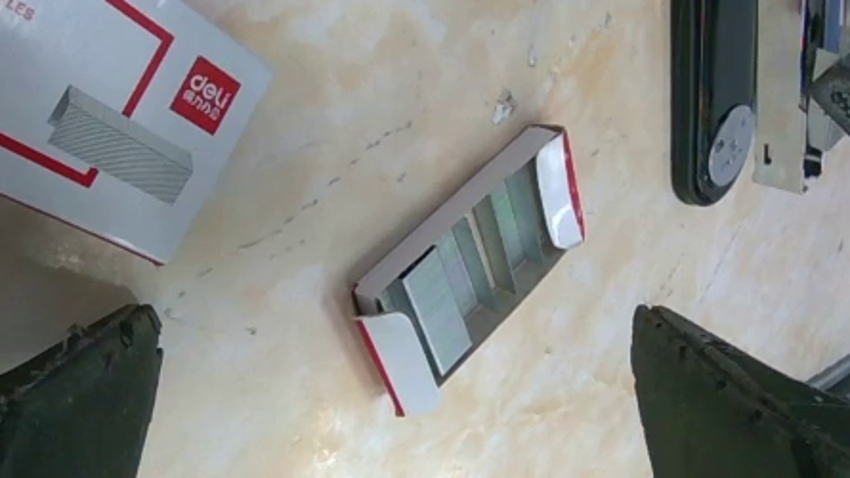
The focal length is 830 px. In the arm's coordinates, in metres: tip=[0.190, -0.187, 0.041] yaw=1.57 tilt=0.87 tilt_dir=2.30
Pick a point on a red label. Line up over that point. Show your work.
Red label: pixel (207, 92)
Going straight down, the gripper lands at: (284, 273)
Offset right in the image ~ -0.023 m
Offset up in the image ~ 0.043 m
Image right, in the arm's axes = (cos(yaw), sin(yaw)) = (cos(1.57), sin(1.57)) = (0.001, 1.000)
Image up, in the arm's axes = (-sin(yaw), cos(yaw)) = (-1.000, 0.001)
Move = offset right * image right + offset up * image up = -0.023 * (0.001, 1.000) + 0.043 * (-1.000, 0.001) = (-0.043, -0.023) m
Goal = tip + move = (0.190, -0.187) + (-0.043, -0.023) = (0.147, -0.210) m
Distance to move = sqrt((-0.043)**2 + (-0.023)**2) = 0.049 m
Lined up already (within 0.02 m)? 0.049 >= 0.02, so no
